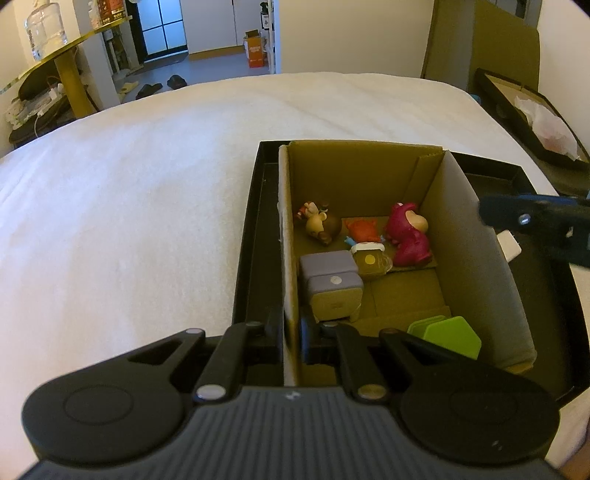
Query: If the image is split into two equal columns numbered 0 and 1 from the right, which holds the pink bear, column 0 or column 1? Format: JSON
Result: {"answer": "column 0"}
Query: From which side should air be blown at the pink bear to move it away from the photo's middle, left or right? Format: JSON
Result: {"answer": "left"}
